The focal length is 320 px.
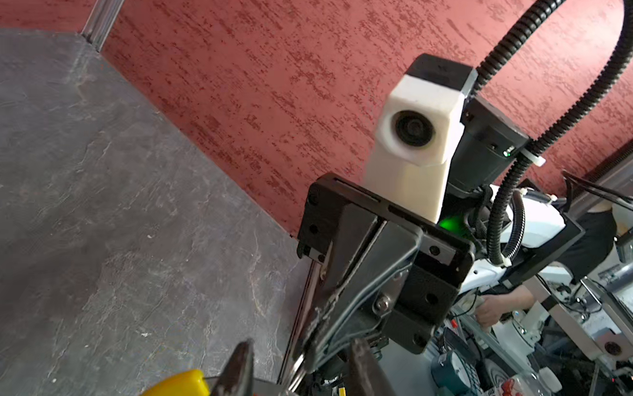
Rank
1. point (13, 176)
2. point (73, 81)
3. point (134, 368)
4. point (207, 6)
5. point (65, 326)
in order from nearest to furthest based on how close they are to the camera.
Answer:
point (65, 326) → point (134, 368) → point (13, 176) → point (73, 81) → point (207, 6)

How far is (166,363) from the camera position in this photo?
390 mm

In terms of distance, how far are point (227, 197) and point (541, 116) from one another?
0.655m

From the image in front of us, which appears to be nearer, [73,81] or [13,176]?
[13,176]

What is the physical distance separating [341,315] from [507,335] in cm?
137.9

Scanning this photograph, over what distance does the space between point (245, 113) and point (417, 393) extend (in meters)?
0.676

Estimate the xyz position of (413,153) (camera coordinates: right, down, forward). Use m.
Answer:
(0.047, -0.021, 0.158)

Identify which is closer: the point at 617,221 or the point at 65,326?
the point at 65,326

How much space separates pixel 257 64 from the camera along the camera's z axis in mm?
704

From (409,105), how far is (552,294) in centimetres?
77.4

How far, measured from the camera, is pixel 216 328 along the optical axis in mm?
467

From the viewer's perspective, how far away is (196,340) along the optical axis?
43.5 cm

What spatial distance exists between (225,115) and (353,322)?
26.76 inches

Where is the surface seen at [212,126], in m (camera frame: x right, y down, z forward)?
(-0.256, -0.165, 0.774)

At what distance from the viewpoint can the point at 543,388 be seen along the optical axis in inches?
29.00

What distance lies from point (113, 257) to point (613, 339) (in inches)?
34.40

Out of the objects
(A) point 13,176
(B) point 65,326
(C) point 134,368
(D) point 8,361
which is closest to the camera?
(D) point 8,361

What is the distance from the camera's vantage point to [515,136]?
22.8 cm

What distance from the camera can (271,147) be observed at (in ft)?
2.527

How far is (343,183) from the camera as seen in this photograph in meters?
0.214

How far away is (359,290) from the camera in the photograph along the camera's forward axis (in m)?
0.158

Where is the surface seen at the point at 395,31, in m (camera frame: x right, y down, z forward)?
(0.158, -0.313, 0.638)
